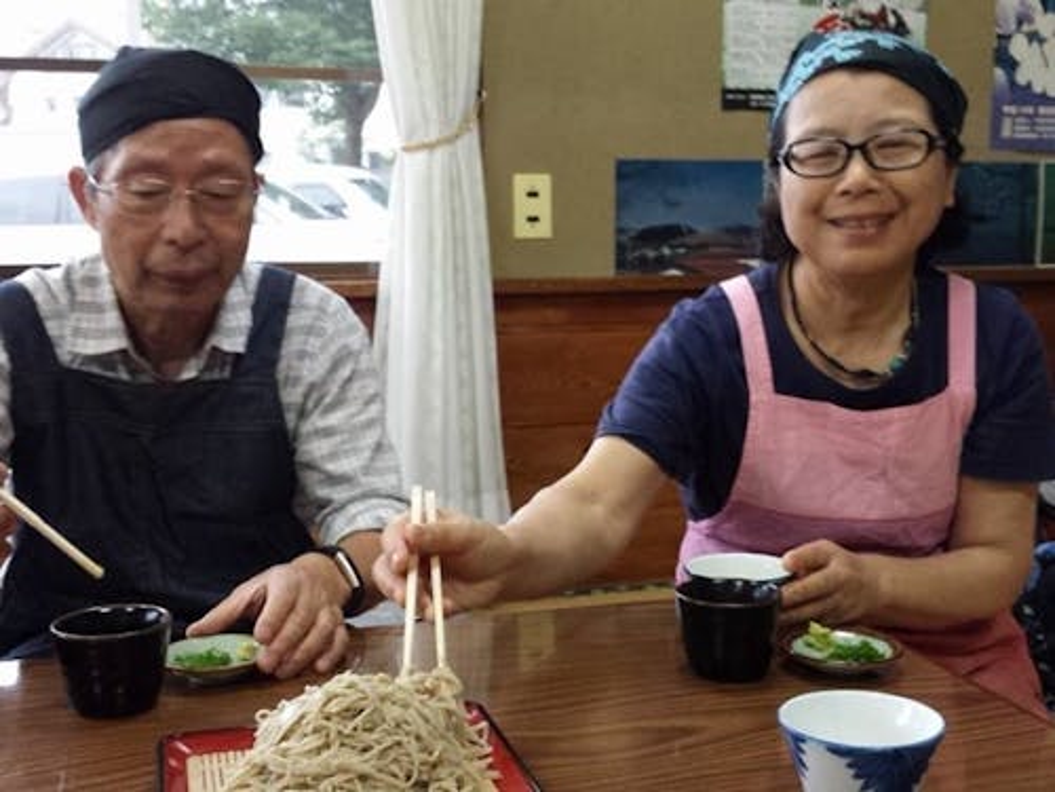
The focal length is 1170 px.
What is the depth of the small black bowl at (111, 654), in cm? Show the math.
Edge pixels: (50, 634), (171, 634)
Physical span ≈ 10.7 cm
Apparent span = 171 - 50 = 121 px
Depth = focal length · physical span / apparent span = 1170 · 10.7 / 121 = 103.5 cm
